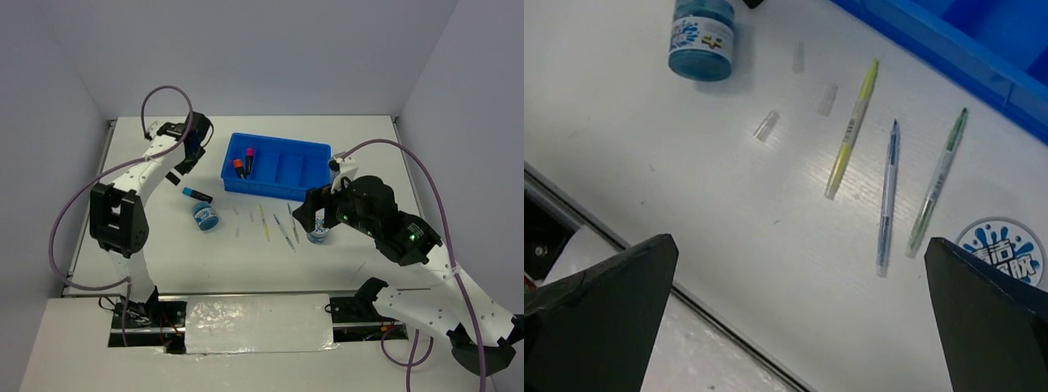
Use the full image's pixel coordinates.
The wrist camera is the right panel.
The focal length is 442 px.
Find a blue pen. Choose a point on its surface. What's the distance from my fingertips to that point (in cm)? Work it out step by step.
Where the fingertips would meet: pixel (798, 246), depth ≈ 14.9 cm
Blue pen: pixel (890, 196), depth ≈ 40.4 cm
Forward = object depth − fingertip depth = 40.4 − 14.9 = 25.5 cm
Right of the fingertips ≈ 7.4 cm
Down from the fingertips ≈ -1.3 cm
Total distance = √(forward² + right² + down²) = √(25.5² + 7.4² + (-1.3)²) = 26.6 cm
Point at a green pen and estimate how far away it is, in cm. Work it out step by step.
Location: (939, 180)
Opposite edges: (909, 256), (965, 110)
Size in pixels = √((965 − 909)² + (256 − 110)²) = 156 px
Real size ≈ 14.2 cm
Depth = focal length × real size ÷ size in pixels = 442 × 14.2 ÷ 156 = 40.2 cm
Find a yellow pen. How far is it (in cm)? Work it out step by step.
Location: (851, 128)
Opposite edges: (829, 197), (877, 61)
Size in pixels = √((877 − 829)² + (197 − 61)²) = 144 px
Real size ≈ 14.3 cm
Depth = focal length × real size ÷ size in pixels = 442 × 14.3 ÷ 144 = 43.9 cm
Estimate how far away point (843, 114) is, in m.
0.436
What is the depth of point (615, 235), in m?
0.487
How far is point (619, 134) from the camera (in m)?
0.512
